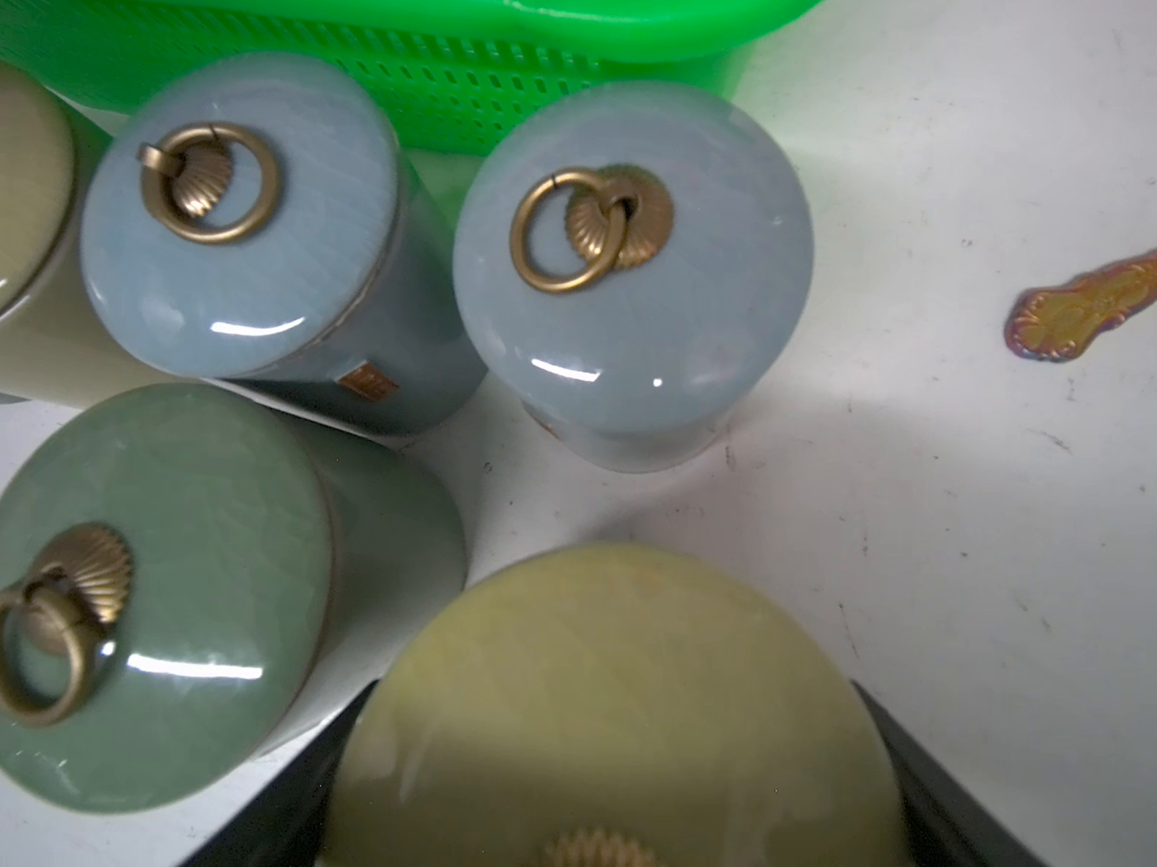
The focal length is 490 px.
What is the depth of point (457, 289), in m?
0.108
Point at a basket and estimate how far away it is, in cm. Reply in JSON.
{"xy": [462, 56], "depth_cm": 14.2}
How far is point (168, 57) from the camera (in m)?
0.165
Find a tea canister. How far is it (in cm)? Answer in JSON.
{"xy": [213, 563], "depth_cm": 9.4}
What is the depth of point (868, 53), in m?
0.211
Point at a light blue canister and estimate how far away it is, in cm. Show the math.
Pixel: (633, 343)
Opposite edges: (523, 401), (742, 113)
Size in the image = √((742 - 523)² + (401 - 113)²) = 362 px
Real size ≈ 7.5 cm
Depth = focal length · real size / size in the image = 490 · 7.5 / 362 = 10.2 cm
